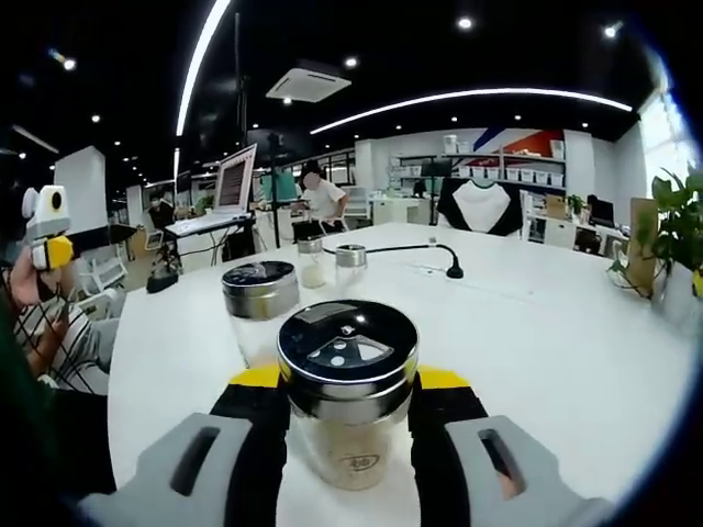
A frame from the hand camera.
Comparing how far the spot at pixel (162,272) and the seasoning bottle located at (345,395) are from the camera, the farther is the spot at pixel (162,272).
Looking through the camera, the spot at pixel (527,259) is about 0.517 meters away.
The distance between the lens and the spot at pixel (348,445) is 0.075 meters.
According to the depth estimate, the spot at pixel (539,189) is 3.129 meters from the camera.
